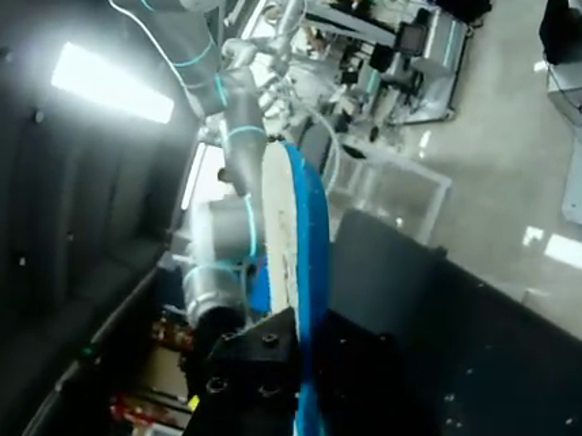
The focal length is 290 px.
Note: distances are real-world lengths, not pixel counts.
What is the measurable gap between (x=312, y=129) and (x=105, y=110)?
8.669 ft

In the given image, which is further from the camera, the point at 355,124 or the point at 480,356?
the point at 355,124

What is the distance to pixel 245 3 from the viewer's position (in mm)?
1527

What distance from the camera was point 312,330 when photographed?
89 millimetres

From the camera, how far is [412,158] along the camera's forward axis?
75.26 inches

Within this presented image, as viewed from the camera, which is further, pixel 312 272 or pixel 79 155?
pixel 79 155

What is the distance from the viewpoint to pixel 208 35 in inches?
16.42

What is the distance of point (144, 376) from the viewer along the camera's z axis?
3.545m

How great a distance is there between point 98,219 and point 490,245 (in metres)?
4.468

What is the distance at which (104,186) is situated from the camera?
344.6 cm

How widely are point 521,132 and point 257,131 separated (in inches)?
46.09

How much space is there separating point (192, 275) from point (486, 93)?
1640 millimetres

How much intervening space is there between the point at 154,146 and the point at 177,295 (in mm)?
3588

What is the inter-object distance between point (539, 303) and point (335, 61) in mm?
4013

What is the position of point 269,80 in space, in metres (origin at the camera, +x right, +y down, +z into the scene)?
(-0.174, -1.069, 2.064)

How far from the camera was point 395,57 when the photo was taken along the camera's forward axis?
1899mm

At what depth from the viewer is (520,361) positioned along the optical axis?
0.160 metres

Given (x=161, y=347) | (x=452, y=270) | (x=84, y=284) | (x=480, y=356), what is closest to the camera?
(x=480, y=356)

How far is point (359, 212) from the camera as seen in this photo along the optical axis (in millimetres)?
654

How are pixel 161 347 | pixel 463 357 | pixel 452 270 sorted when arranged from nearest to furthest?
pixel 463 357 → pixel 452 270 → pixel 161 347

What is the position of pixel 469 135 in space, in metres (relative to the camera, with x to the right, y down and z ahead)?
(0.982, -0.453, 1.316)

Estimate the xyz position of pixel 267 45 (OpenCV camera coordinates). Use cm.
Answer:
(-15.2, -101.1, 146.9)

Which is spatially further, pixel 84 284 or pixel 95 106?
pixel 84 284
